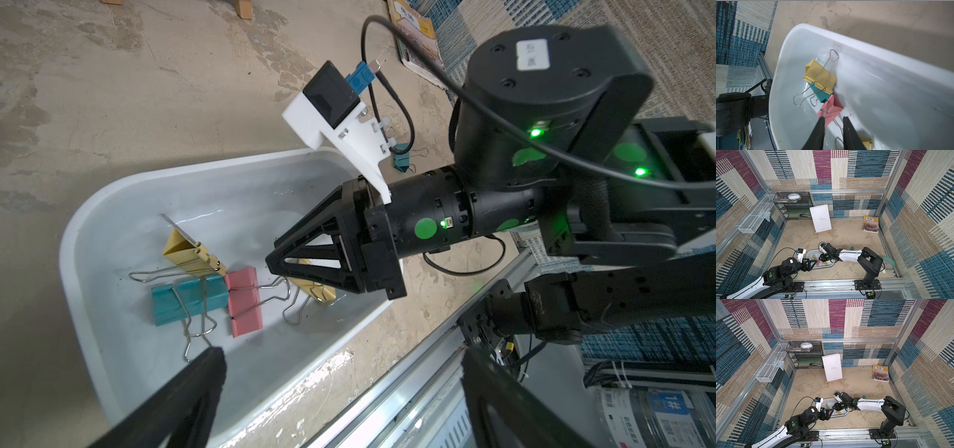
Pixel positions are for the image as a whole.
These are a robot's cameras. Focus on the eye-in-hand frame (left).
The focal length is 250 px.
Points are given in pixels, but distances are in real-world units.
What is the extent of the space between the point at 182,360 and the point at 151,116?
21.7 cm

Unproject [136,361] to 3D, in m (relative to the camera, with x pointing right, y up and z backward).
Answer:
(-0.143, -0.093, -0.172)

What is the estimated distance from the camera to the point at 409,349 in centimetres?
33.4

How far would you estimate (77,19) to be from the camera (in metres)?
0.244

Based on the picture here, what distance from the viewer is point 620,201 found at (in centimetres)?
14.3

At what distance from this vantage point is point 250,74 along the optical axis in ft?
1.104

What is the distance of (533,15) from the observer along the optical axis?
58.9 centimetres

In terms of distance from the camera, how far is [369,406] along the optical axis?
0.278 metres

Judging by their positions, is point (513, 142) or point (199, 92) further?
point (199, 92)

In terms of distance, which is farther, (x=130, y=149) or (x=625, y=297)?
(x=625, y=297)

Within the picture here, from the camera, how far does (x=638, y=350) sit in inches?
21.09

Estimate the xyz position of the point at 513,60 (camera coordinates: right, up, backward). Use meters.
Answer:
(0.078, 0.068, -0.117)

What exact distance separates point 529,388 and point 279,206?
1.726 feet

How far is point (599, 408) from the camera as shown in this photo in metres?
0.560

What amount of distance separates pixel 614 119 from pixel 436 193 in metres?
0.086

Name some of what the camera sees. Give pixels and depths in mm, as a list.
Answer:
- storage box (77,241): 135 mm
- yellow clip (190,252): 173 mm
- teal clip (186,299): 190 mm
- pink clip (244,302): 218 mm

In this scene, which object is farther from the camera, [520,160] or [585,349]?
[585,349]

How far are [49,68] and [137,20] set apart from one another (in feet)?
0.340
